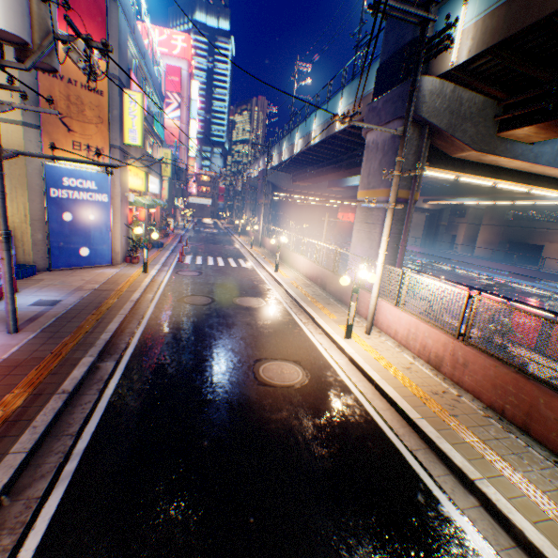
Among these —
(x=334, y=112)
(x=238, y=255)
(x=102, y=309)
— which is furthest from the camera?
(x=238, y=255)

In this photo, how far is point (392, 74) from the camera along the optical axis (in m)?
13.2

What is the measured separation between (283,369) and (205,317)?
4.02m

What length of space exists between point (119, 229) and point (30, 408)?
12.2 metres

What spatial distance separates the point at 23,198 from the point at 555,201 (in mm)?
42421

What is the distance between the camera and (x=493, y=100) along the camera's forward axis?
12.4 meters

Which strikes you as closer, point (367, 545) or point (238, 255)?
point (367, 545)

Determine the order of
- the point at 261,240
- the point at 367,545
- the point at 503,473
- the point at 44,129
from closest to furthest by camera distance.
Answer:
the point at 367,545, the point at 503,473, the point at 44,129, the point at 261,240

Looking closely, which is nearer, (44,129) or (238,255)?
(44,129)

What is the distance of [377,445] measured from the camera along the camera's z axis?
519cm

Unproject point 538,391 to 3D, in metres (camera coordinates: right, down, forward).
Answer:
(4.73, 2.05, 5.35)

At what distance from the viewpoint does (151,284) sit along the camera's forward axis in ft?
44.9

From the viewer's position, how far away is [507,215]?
5144 centimetres

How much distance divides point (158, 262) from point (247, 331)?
33.9ft

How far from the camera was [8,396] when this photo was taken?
5173 millimetres

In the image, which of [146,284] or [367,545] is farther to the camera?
[146,284]

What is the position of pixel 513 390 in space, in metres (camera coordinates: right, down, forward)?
(4.61, 2.20, 5.79)

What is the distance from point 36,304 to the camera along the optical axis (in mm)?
9359

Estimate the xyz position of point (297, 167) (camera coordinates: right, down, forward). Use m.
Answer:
(2.24, -13.47, 36.70)

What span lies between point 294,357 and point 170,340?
347 cm

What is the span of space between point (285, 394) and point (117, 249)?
13.1m

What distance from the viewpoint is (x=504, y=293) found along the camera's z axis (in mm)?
27967

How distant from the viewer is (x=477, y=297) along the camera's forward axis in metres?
6.65
